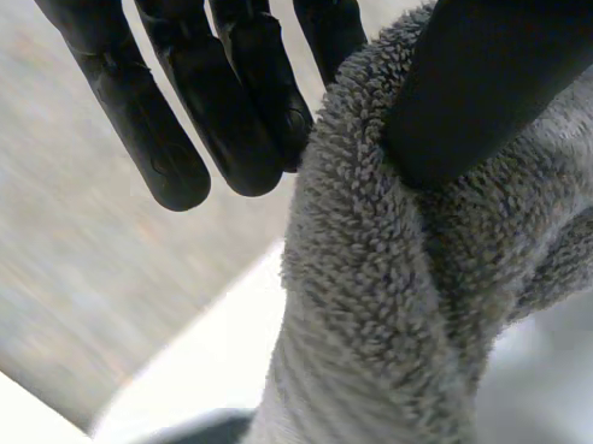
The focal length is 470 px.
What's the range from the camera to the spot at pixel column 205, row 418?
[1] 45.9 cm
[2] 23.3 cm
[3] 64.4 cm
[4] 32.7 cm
4

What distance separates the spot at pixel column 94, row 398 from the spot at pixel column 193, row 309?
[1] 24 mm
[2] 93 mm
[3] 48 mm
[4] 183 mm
4

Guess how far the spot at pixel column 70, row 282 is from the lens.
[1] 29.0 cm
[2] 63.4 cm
2

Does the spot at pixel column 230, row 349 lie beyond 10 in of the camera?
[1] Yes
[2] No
1

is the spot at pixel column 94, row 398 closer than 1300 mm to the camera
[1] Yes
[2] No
1

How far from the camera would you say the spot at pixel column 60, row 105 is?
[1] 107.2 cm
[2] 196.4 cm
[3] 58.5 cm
3

